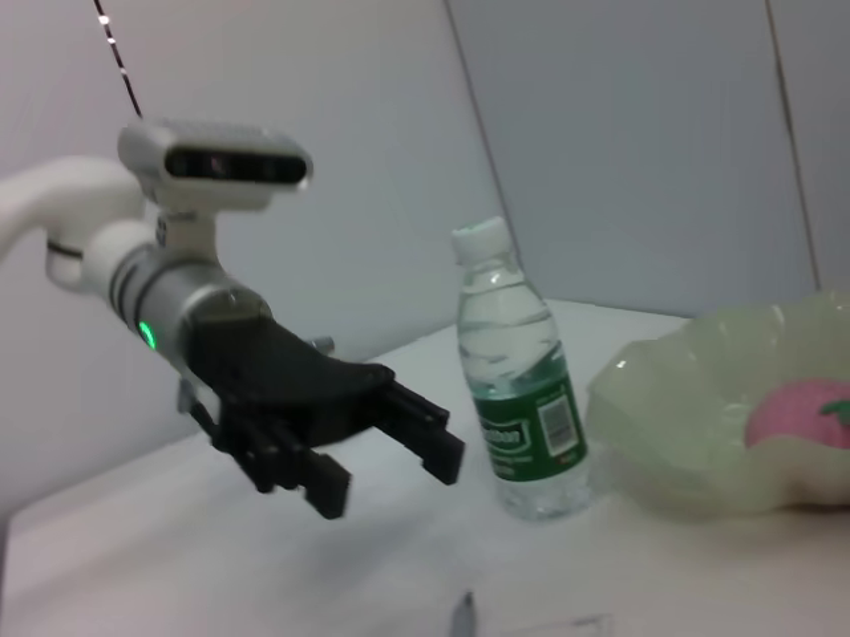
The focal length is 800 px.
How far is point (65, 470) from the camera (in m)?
0.826
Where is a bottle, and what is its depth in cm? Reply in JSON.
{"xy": [521, 384], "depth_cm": 44.9}
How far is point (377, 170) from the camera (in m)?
0.902
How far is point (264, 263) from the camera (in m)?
0.877
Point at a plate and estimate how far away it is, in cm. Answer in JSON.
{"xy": [692, 426], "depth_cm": 51.9}
